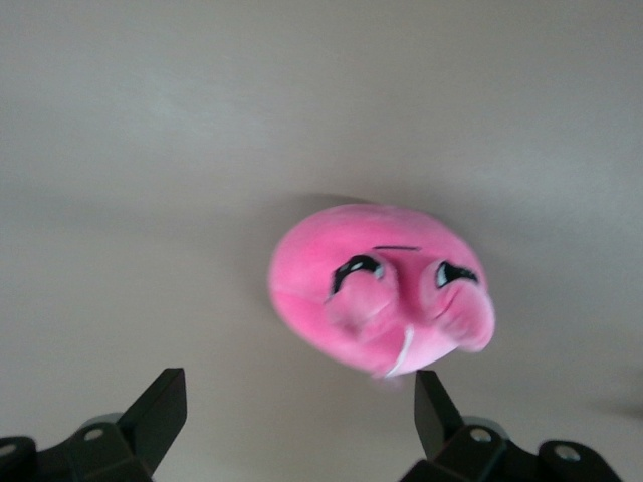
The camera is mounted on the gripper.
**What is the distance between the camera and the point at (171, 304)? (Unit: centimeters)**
42.6

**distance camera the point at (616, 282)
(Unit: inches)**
16.8

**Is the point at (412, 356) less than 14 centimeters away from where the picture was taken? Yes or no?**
No

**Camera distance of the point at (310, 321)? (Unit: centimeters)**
31.9

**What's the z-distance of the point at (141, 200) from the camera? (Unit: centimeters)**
40.0

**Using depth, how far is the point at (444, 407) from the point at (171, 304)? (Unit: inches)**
14.5

